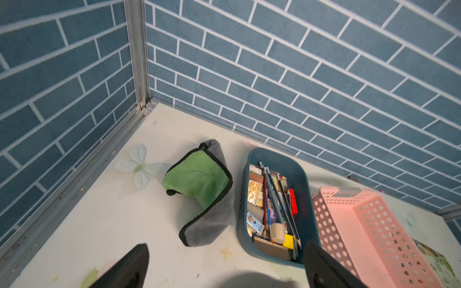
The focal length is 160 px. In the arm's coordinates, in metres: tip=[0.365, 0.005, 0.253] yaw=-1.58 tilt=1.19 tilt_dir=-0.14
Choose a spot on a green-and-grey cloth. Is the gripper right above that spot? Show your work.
Green-and-grey cloth: pixel (202, 190)
Where the gripper would land: (179, 280)
Error right in the image ≈ 0.017 m
Error up in the image ≈ 0.139 m
Image right, in the arm's axes = (cos(yaw), sin(yaw)) = (cos(-1.58), sin(-1.58)) = (-0.009, -1.000)
Image up, in the arm's axes = (-sin(yaw), cos(yaw)) = (1.000, -0.009)
Move = error right × image right + error up × image up = 0.017 × (-0.009, -1.000) + 0.139 × (1.000, -0.009) = (0.139, -0.018) m
New position = tip + move = (0.365, 0.005) + (0.139, -0.018) = (0.504, -0.013) m
Length of the move = √(0.139² + (-0.018)²) = 0.140 m
Lined up (within 0.02 m)? 0.140 ≥ 0.02, so no
